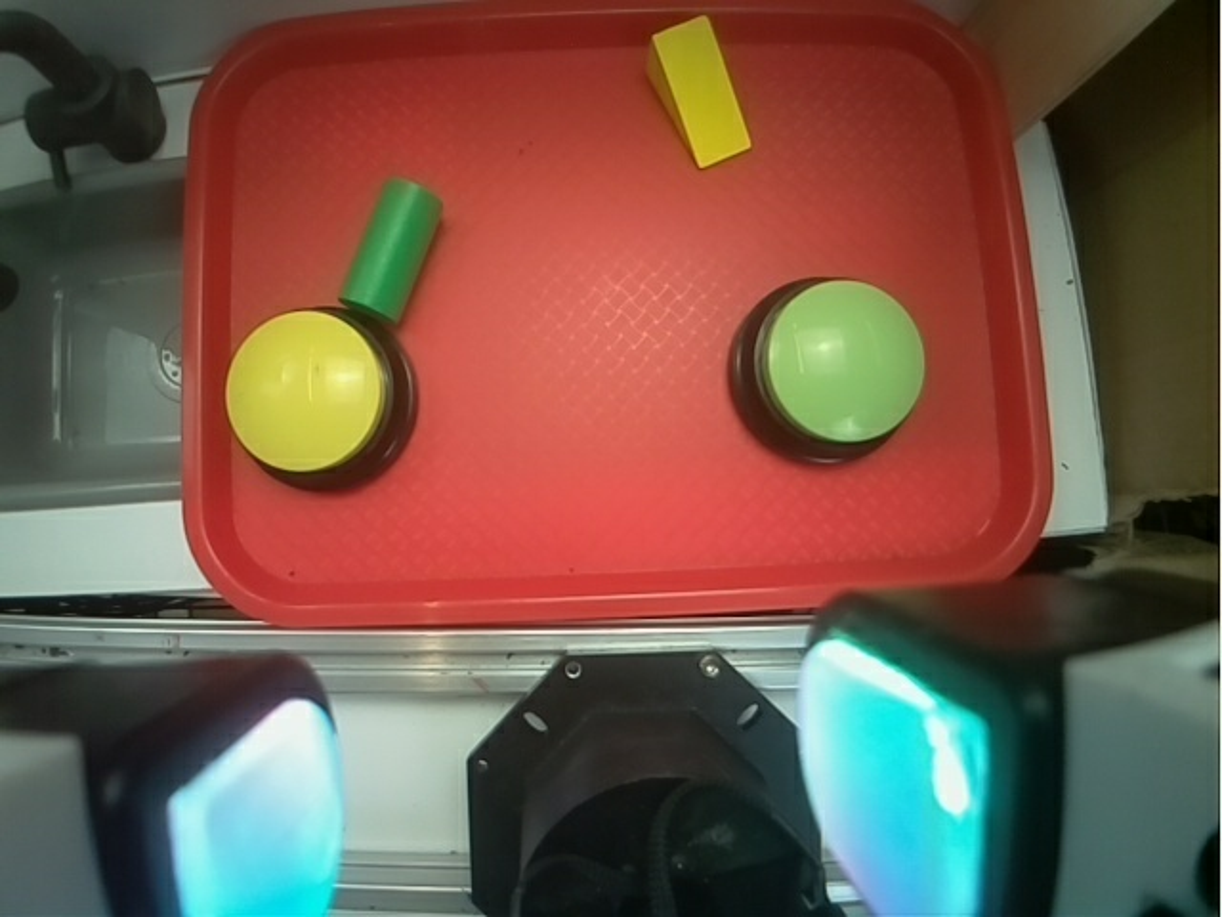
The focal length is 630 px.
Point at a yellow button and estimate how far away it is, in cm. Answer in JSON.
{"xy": [308, 381], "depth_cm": 28.0}
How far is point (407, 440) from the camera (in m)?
0.309
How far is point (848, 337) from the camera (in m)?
0.285
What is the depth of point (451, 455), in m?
0.312
